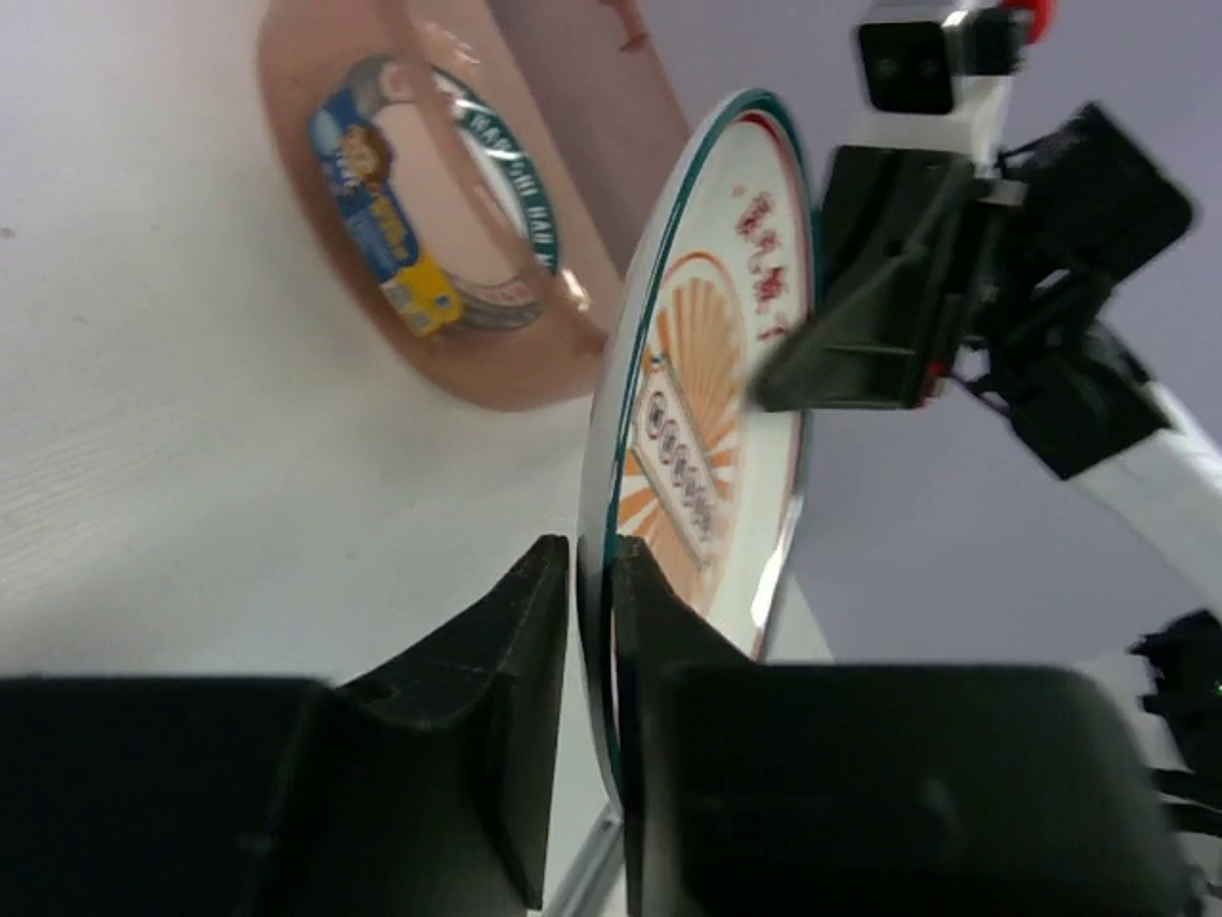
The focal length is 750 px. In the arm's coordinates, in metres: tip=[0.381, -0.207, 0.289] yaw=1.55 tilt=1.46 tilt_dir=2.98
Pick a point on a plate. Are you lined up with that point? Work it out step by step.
Plate: pixel (694, 472)
Where the gripper would land, going straight down: (68, 719)
Gap right in the picture ≈ 0.059 m
Gap up in the picture ≈ 0.046 m
Picture right, in the arm's axes = (cos(yaw), sin(yaw)) = (cos(1.55), sin(1.55)) = (0.021, 1.000)
Picture up, in the arm's axes = (-sin(yaw), cos(yaw)) = (-1.000, 0.021)
Move = gap right · picture right + gap up · picture up = 0.059 · (0.021, 1.000) + 0.046 · (-1.000, 0.021) = (-0.045, 0.060) m
New position = tip + move = (0.381, -0.207) + (-0.045, 0.060) = (0.336, -0.147) m
Length of the move = √((-0.045)² + 0.060²) = 0.075 m
Lined up (within 0.02 m)? 0.075 ≥ 0.02, so no
